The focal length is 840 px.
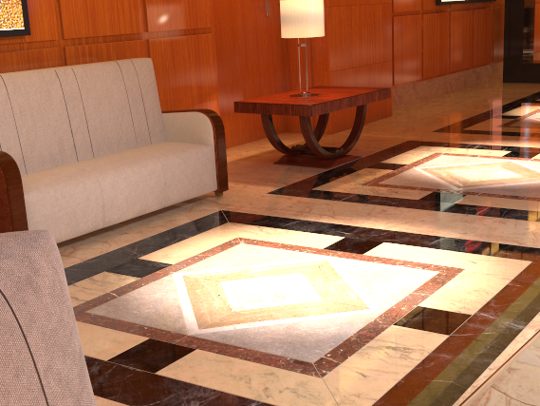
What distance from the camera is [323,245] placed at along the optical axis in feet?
14.7

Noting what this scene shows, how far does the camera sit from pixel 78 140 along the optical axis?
5.14 meters

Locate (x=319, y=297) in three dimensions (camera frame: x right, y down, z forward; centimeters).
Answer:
(22, 42, 371)

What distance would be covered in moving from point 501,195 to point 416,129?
9.43 feet

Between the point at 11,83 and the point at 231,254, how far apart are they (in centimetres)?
161

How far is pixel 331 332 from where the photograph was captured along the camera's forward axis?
3.31m

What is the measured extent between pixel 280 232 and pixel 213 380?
1.92 m

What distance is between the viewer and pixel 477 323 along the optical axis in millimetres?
3312

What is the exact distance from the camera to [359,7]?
8352 mm

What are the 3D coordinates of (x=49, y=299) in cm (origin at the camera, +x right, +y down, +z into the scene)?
(-31, 14, 119)

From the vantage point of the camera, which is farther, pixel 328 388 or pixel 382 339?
pixel 382 339

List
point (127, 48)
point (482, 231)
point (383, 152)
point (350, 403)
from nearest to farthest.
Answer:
point (350, 403), point (482, 231), point (127, 48), point (383, 152)

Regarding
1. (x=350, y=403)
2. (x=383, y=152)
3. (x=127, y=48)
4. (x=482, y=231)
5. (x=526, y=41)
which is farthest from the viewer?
(x=526, y=41)

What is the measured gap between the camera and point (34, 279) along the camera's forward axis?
117cm

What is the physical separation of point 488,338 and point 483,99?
296 inches

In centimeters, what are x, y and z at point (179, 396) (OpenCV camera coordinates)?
(-30, 65, 282)

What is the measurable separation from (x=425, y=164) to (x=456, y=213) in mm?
1520

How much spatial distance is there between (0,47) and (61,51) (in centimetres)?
47

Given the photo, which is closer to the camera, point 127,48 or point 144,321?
point 144,321

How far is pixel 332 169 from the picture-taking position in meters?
6.47

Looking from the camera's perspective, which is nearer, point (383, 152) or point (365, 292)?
point (365, 292)

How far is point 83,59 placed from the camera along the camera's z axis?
18.4ft

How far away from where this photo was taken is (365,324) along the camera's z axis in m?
3.37
